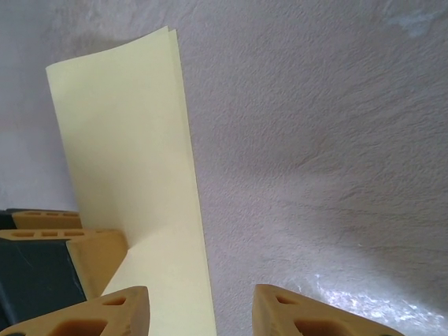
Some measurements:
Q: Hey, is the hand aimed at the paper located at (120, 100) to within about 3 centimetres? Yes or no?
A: no
